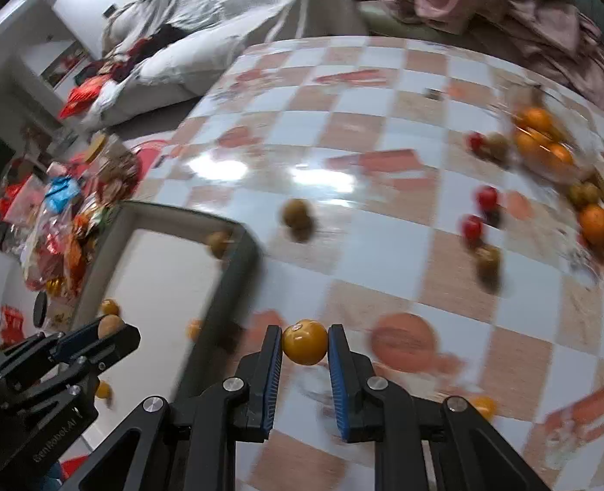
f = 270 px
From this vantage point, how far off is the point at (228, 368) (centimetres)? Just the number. 19.8
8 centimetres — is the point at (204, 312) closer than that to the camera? No.
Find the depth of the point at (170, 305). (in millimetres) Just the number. 234
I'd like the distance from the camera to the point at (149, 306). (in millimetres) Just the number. 242
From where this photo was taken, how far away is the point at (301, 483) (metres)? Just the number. 0.141
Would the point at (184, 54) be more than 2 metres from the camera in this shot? No.
